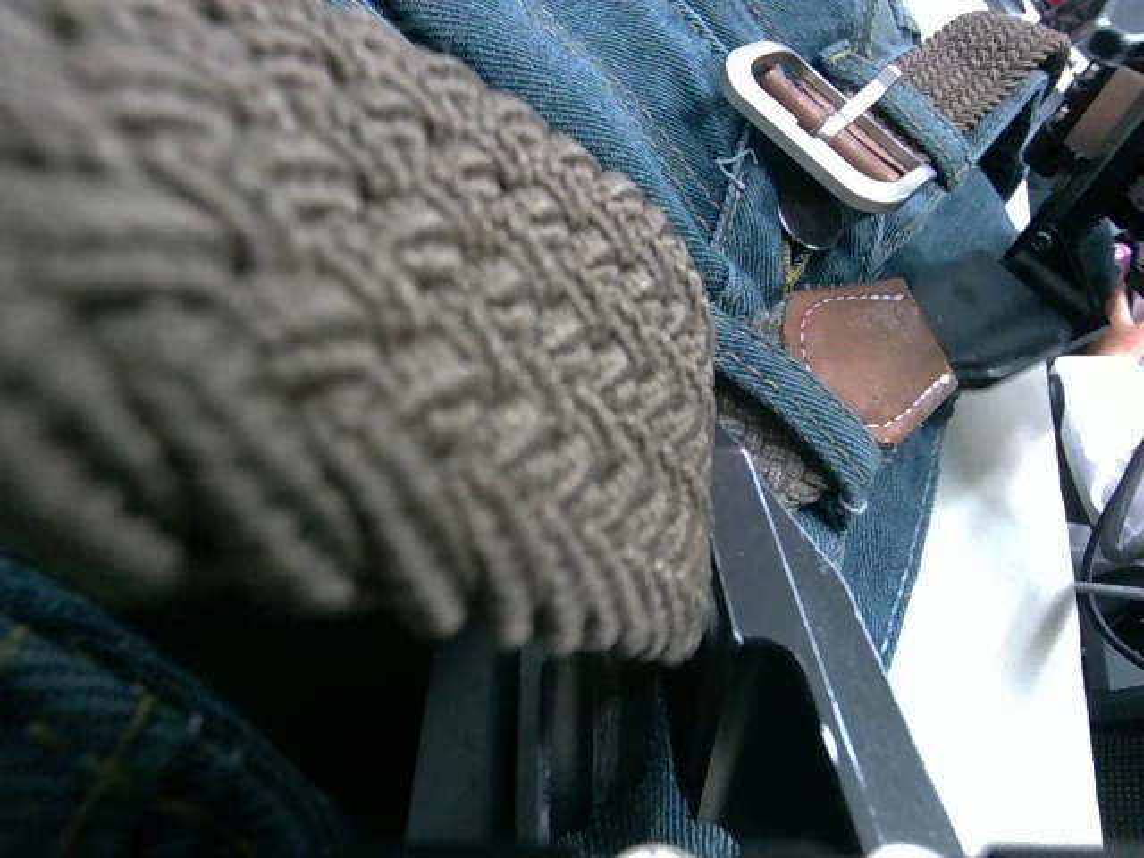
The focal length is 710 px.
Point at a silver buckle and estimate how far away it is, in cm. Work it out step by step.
Pixel: (871, 195)
Edge pixels: (764, 42), (923, 183)
Size in the image = √((923 − 764)² + (183 − 42)²) = 213 px
Actual size ≈ 4.5 cm
Depth = focal length × actual size / size in the image = 710 × 4.5 / 213 = 15.0 cm
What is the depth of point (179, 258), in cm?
3.9
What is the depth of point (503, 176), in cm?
5.8
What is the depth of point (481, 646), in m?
0.062
